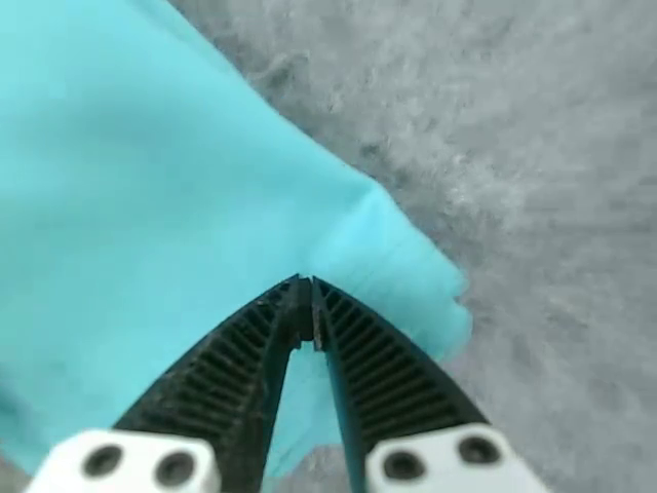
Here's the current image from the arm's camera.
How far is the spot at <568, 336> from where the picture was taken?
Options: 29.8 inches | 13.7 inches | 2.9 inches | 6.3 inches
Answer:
6.3 inches
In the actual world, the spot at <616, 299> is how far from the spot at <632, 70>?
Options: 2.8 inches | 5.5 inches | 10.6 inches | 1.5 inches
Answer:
2.8 inches
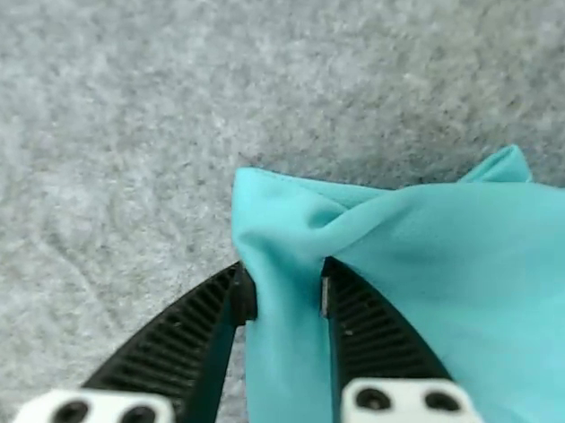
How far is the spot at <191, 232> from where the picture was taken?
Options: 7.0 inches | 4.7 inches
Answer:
4.7 inches
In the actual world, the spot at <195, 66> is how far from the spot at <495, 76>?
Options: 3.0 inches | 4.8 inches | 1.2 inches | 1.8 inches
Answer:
3.0 inches
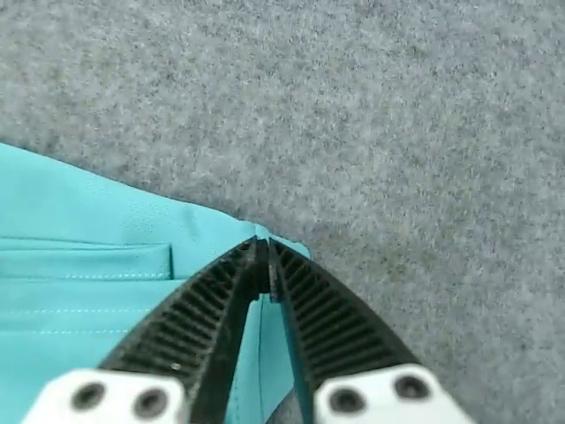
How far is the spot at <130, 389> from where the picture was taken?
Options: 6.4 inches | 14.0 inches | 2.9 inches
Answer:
2.9 inches
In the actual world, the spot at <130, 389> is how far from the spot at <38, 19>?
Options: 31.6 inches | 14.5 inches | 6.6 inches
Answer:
6.6 inches
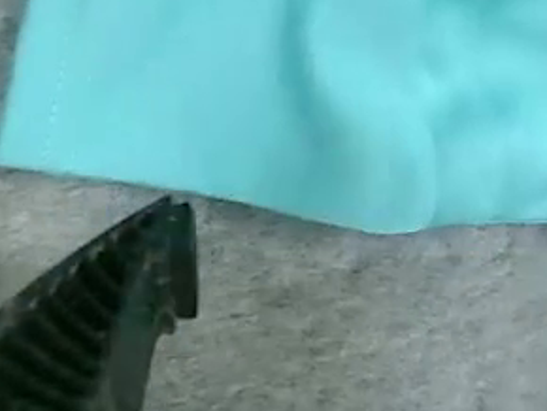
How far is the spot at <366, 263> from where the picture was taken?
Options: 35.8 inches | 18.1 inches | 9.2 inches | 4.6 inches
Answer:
9.2 inches
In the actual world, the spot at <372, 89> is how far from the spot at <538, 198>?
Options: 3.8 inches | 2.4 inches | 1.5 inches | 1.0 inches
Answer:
2.4 inches
